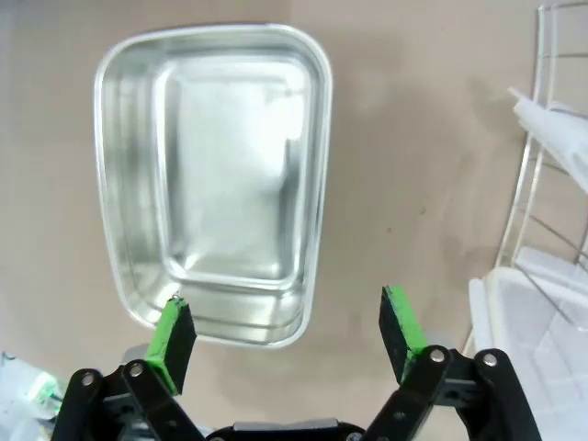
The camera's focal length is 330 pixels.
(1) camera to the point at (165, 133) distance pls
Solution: Roughly 22.1 centimetres.
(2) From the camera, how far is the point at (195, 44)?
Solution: Roughly 19.1 centimetres.
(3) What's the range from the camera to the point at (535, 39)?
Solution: Roughly 16.5 centimetres.
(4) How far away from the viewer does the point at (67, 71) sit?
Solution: Roughly 21.2 centimetres.
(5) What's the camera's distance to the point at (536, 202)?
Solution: Roughly 20.4 centimetres.
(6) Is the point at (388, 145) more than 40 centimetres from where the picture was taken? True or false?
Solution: False.
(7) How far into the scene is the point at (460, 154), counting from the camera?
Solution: Roughly 20.2 centimetres.
